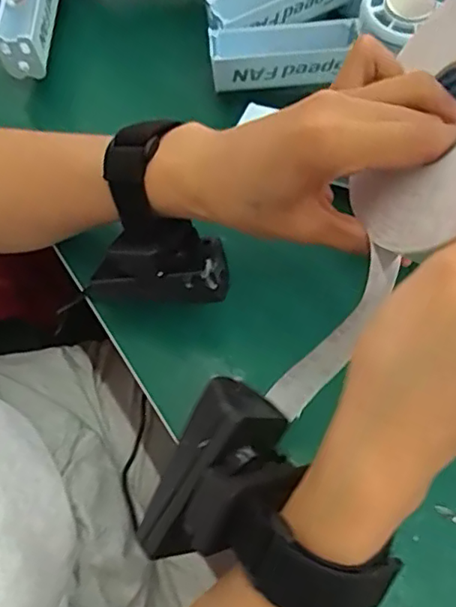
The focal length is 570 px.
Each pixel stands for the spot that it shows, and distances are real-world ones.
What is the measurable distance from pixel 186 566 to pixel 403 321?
1.177ft

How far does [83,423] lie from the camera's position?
43.9 centimetres

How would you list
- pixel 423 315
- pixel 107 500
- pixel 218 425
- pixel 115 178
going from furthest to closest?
1. pixel 107 500
2. pixel 115 178
3. pixel 218 425
4. pixel 423 315

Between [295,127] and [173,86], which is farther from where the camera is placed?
[173,86]

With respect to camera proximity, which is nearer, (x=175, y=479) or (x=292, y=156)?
(x=175, y=479)

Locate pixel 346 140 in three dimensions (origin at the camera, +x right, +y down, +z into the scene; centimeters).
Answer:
(4.7, -6.3, 22.9)

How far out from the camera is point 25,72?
1.362 feet

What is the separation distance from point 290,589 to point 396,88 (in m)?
0.199

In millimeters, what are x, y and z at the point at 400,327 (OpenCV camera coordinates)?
(52, 8, 169)

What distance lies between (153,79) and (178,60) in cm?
2.3

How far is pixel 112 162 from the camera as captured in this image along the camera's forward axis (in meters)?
0.291

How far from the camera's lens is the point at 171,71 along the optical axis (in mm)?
426

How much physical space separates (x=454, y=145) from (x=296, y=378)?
4.78 inches

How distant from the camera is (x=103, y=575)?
0.383m

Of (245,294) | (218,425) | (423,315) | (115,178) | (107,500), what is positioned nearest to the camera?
(423,315)

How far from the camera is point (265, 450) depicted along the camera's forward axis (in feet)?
0.686

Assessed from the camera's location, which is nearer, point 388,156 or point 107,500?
point 388,156

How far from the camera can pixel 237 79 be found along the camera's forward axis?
39.2 centimetres

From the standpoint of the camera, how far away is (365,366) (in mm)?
174

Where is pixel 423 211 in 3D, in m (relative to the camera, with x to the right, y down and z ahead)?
(0.079, -0.036, 0.230)

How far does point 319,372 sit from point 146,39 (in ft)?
0.998

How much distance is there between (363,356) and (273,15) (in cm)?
31.0

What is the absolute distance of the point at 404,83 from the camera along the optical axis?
0.242 m
